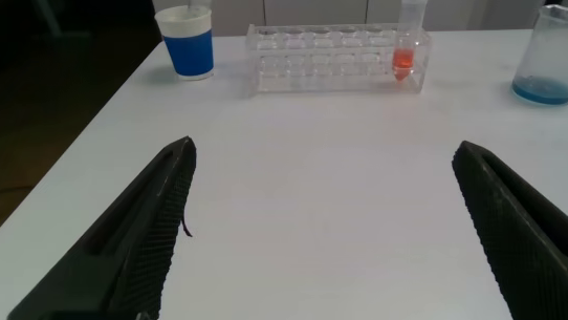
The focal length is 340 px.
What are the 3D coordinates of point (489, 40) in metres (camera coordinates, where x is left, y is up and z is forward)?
(-0.369, 0.214, 0.593)

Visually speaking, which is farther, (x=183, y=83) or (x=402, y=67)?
(x=183, y=83)

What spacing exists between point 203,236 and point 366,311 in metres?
0.143

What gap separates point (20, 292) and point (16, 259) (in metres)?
0.036

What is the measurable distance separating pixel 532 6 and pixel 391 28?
1.021 meters

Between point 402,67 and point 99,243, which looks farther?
point 402,67

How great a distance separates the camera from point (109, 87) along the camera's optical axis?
2242mm

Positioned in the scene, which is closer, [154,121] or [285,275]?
[285,275]

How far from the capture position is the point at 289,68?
1.490ft

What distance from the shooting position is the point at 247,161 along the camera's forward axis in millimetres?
365

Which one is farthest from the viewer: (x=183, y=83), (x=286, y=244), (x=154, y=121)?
(x=183, y=83)

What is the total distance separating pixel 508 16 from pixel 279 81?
1.163 metres

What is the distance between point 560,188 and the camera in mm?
313

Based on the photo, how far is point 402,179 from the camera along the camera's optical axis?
330mm

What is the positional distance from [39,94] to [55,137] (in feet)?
1.935

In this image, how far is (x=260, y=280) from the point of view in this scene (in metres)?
0.254

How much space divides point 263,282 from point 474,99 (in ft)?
1.221

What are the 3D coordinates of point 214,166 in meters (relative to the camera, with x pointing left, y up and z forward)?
(0.073, -0.007, 0.359)

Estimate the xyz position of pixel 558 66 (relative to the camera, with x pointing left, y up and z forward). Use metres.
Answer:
(-0.330, 0.112, 0.396)

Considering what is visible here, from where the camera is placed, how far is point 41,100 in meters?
2.152

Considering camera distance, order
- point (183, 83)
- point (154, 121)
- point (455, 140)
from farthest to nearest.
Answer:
1. point (183, 83)
2. point (154, 121)
3. point (455, 140)

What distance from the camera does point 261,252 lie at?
0.274 meters

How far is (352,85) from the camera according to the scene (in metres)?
0.468
